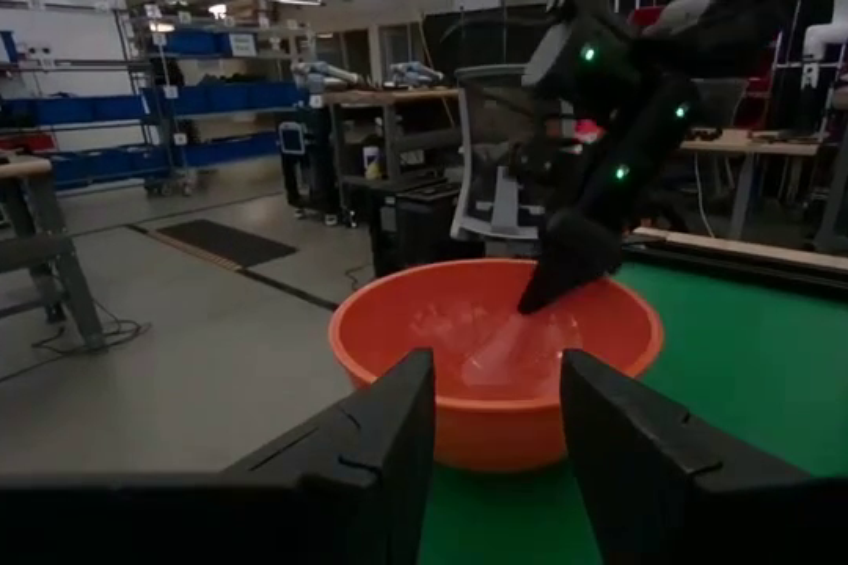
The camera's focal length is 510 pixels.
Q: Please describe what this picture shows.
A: The picture shows a dark mechanical arm reaching into an orange bowl on a green surface, with two black gripper fingers in the foreground and a workshop with shelves and tables behind.
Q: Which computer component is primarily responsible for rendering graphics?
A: The graphics processing unit (GPU).
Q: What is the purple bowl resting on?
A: The bowl is orange rather than purple, and it is resting on a green surface.
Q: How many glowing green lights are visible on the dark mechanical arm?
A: Three glowing green lights are visible on the arm.
